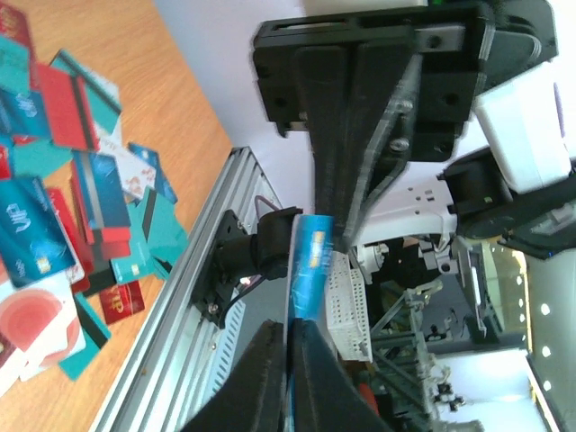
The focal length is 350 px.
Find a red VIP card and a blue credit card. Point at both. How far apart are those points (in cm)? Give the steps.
Red VIP card: pixel (121, 301), depth ~ 36.1 cm
Blue credit card: pixel (34, 249), depth ~ 28.7 cm
Offset across the image ~ 7.1 cm
Depth offset = 36.1 - 28.7 = 7.4 cm
Distance = sqrt(offset across the image**2 + depth offset**2) = sqrt(7.1**2 + 7.4**2) = 10.3 cm
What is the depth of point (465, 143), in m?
0.567
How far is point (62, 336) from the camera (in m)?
0.293
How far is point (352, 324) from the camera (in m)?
0.903
